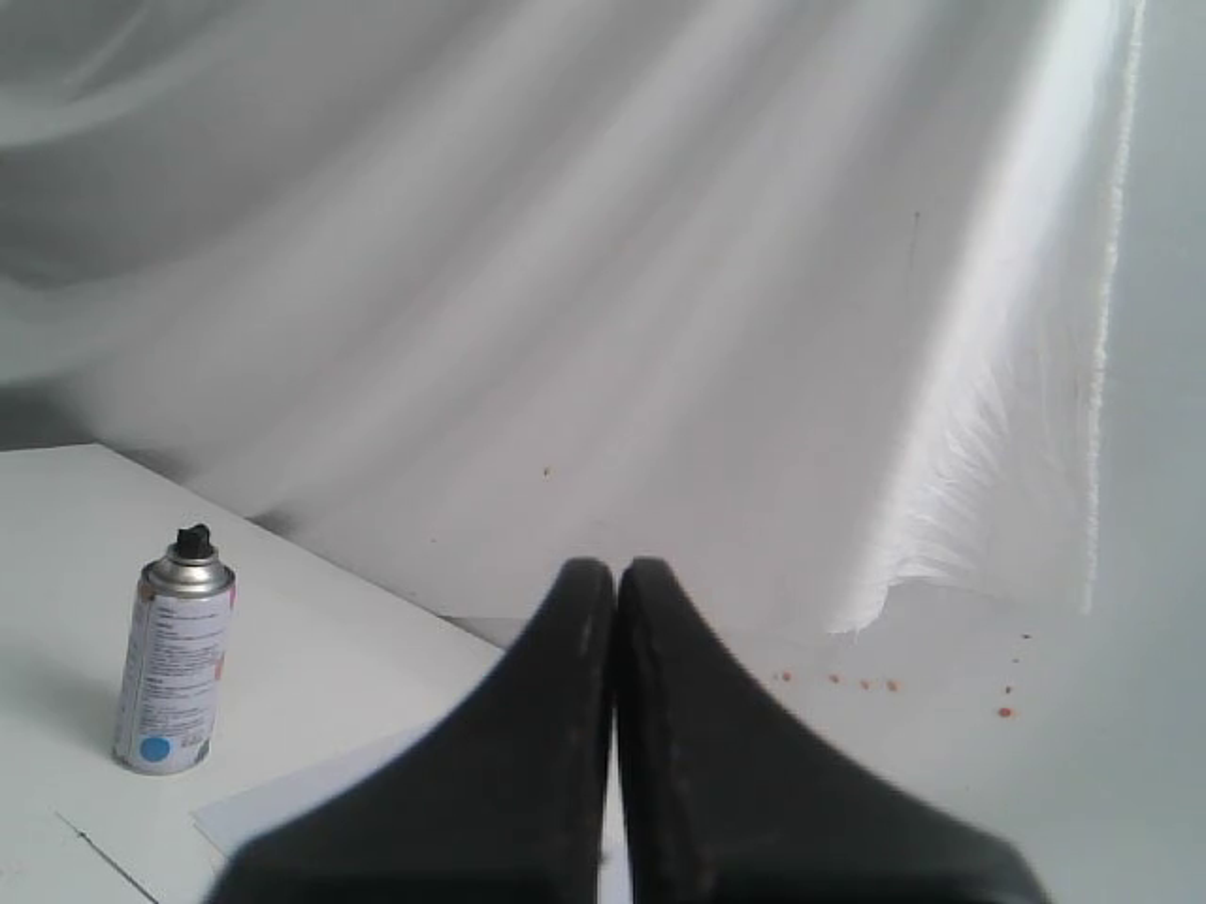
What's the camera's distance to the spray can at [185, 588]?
584 mm.

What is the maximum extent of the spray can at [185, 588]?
168 mm.

